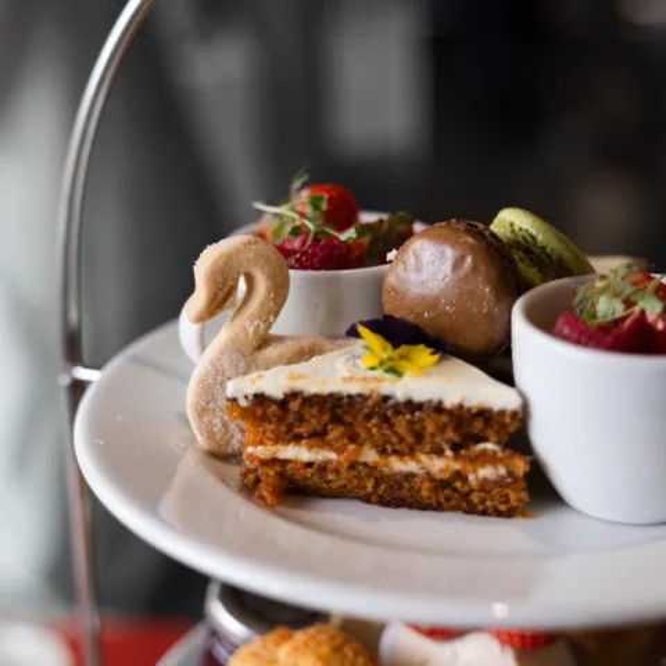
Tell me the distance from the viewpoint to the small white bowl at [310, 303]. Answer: around 446 mm
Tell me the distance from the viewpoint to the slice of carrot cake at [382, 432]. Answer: around 397 mm
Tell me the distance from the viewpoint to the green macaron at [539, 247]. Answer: around 433 mm
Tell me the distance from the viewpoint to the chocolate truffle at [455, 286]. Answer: around 397 mm
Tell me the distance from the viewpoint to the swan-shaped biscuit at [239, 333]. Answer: around 414 mm
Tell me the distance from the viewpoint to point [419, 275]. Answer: around 403 mm
